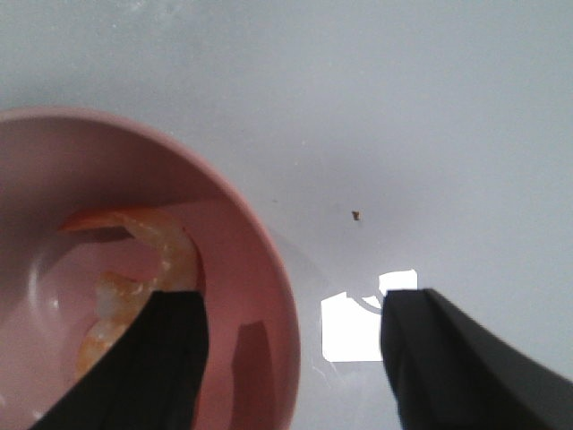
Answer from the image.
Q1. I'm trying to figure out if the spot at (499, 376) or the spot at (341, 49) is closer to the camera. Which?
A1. spot at (499, 376)

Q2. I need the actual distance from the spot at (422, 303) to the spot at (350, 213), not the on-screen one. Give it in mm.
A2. 84

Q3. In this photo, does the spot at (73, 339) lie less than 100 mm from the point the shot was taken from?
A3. no

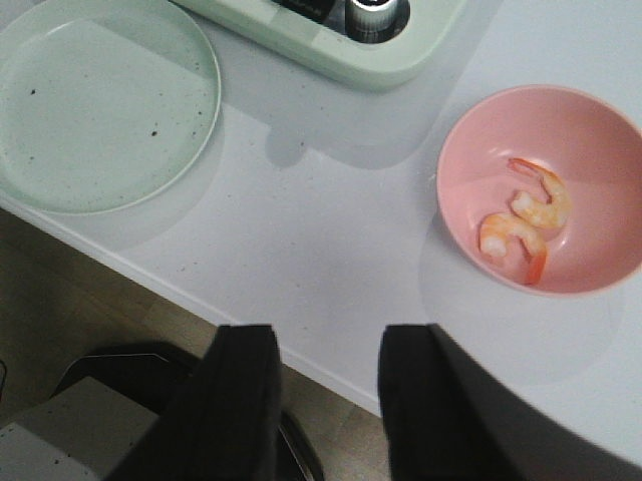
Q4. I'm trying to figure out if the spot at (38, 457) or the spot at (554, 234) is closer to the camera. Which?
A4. spot at (554, 234)

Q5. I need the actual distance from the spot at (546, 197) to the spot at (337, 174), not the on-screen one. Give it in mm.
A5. 146

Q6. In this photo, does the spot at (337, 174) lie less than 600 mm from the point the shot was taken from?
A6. yes

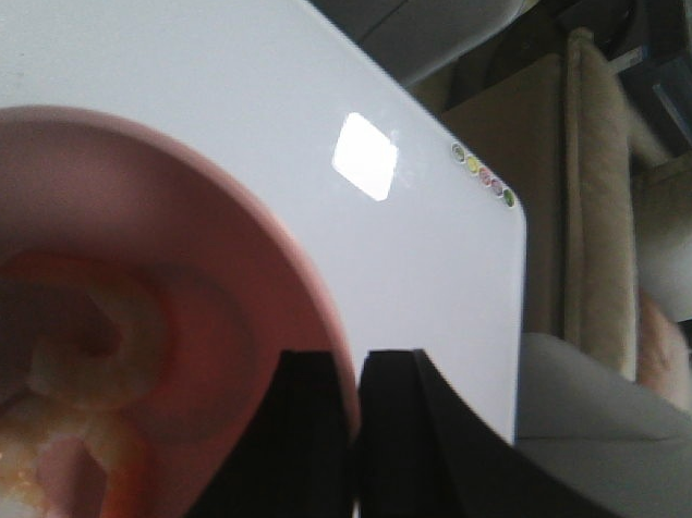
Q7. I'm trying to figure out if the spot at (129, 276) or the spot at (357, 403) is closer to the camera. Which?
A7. spot at (357, 403)

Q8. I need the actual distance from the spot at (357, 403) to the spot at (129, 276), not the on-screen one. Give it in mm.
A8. 100

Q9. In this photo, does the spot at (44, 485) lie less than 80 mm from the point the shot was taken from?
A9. no

